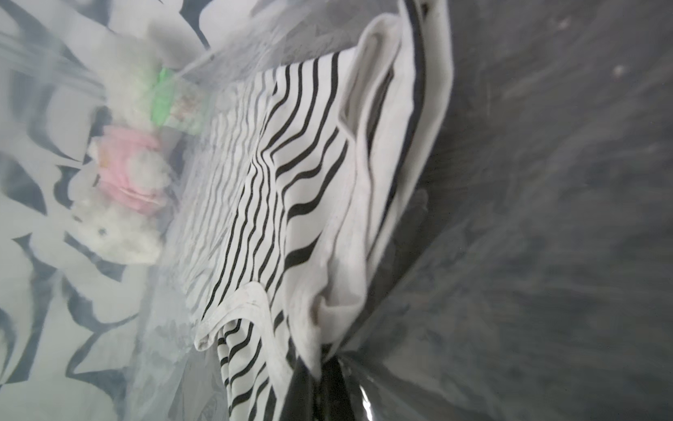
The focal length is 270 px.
<question>Which sits further from the lens, the surface at (221, 350) or the surface at (24, 171)? Answer in a sentence.</question>
<answer>Comparing the surface at (221, 350) and the surface at (24, 171), the more distant object is the surface at (24, 171).</answer>
<question>Which sits further from the lens, the surface at (602, 140) or the surface at (8, 251)? Answer in a sentence.</question>
<answer>Comparing the surface at (602, 140) and the surface at (8, 251), the more distant object is the surface at (8, 251).</answer>
<question>Which sits further from the lens, the surface at (63, 185) or the surface at (293, 117)? Answer in a sentence.</question>
<answer>Comparing the surface at (63, 185) and the surface at (293, 117), the more distant object is the surface at (63, 185).</answer>
<question>Let me check the distance from the surface at (63, 185) to the surface at (293, 117). Answer in a sentence.</question>
<answer>The surface at (63, 185) and the surface at (293, 117) are 0.522 metres apart.</answer>
<question>What's the camera's distance to the surface at (223, 334)? Answer in a sentence.</question>
<answer>From where the picture was taken, the surface at (223, 334) is about 0.205 metres away.</answer>
<question>distance between the surface at (223, 334) and the surface at (24, 171)? Answer in a sentence.</question>
<answer>Between the surface at (223, 334) and the surface at (24, 171), the distance is 0.491 metres.</answer>
